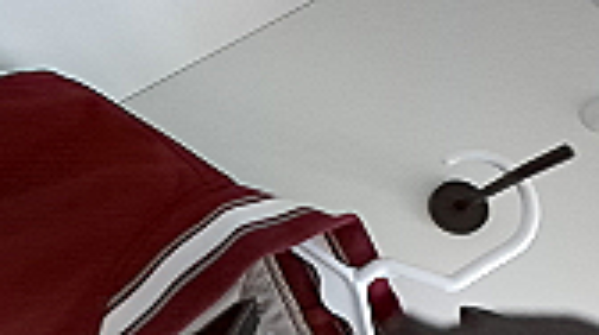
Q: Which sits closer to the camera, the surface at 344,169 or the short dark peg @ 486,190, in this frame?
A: short dark peg @ 486,190
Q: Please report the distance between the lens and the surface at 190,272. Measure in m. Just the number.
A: 0.17
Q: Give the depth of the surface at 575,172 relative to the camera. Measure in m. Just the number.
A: 0.25
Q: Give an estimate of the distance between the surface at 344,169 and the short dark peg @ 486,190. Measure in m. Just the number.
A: 0.11
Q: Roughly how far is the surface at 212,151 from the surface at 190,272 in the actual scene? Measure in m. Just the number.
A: 0.15
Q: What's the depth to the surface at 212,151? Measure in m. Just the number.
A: 0.29
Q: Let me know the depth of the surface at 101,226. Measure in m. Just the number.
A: 0.18
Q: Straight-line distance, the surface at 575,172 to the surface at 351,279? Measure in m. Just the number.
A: 0.21
